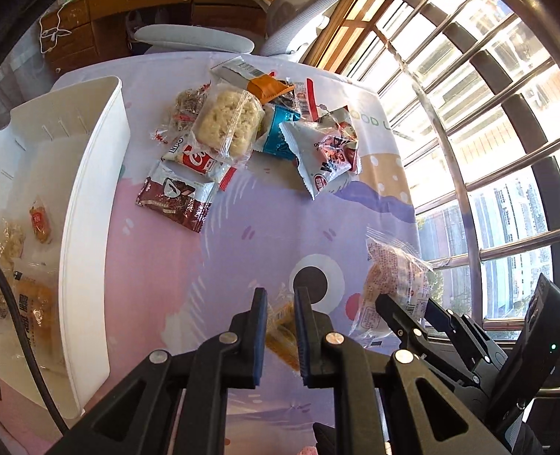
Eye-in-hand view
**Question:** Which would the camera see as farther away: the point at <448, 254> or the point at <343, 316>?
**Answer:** The point at <448, 254>.

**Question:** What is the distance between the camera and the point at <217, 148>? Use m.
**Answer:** 0.199 m.

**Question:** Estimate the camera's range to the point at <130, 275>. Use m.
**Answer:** 0.186 m.

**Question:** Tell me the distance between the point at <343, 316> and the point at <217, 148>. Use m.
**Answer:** 0.221 m.

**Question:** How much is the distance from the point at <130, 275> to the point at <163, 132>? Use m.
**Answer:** 0.166 m.

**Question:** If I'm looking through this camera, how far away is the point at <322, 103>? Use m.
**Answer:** 0.316 m.

